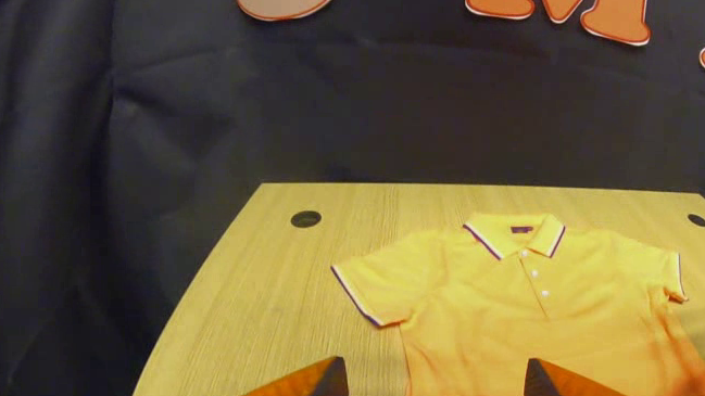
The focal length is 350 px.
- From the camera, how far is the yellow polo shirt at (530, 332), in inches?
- I'd estimate 13.5 in.
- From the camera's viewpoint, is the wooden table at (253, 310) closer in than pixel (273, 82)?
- yep
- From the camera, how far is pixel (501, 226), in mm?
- About 550 mm.
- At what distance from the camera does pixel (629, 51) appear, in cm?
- Depth: 44.8 cm.
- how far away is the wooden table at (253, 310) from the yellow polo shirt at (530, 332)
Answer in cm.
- Straight line: 35.5 cm.
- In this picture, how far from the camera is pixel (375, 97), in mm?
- I'd estimate 641 mm.
